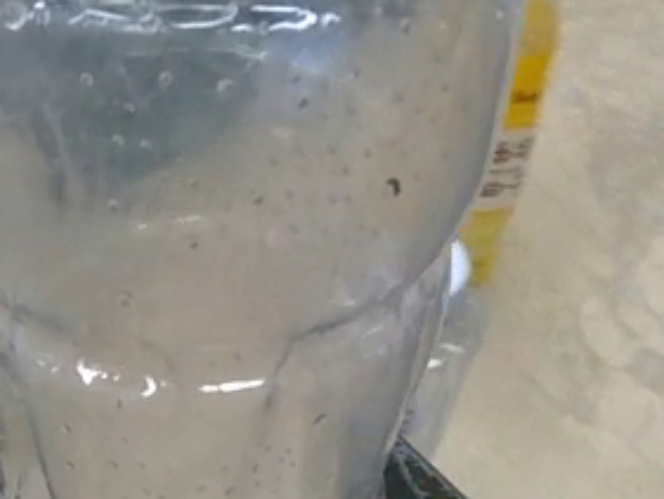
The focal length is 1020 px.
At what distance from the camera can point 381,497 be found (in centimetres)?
11.8

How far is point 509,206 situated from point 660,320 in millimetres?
127

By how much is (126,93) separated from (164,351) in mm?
22

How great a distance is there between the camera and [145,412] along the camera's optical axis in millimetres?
85

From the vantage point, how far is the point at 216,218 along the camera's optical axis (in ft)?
0.260

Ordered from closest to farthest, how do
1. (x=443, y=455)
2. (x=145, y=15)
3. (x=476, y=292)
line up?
1. (x=145, y=15)
2. (x=443, y=455)
3. (x=476, y=292)

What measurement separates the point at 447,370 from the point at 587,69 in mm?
247

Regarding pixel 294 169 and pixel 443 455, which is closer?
pixel 294 169

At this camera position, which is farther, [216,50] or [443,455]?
[443,455]

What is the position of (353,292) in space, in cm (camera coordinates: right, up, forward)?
(0.2, -0.4, 8.8)

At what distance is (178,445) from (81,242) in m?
0.021

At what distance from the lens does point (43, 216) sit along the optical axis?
0.077 meters

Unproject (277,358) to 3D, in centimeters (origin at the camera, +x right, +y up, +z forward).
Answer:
(-0.5, -0.9, 8.7)

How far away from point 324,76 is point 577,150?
0.585m

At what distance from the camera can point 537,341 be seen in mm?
564

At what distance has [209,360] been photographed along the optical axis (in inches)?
3.31

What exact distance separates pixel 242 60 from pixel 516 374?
49.3 cm

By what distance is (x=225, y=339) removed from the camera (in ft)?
0.275

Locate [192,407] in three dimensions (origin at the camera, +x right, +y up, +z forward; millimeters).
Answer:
(-12, -13, 86)

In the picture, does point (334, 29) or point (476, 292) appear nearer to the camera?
point (334, 29)

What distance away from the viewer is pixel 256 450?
90 millimetres

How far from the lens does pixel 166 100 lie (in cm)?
7.5

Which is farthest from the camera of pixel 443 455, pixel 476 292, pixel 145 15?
pixel 476 292
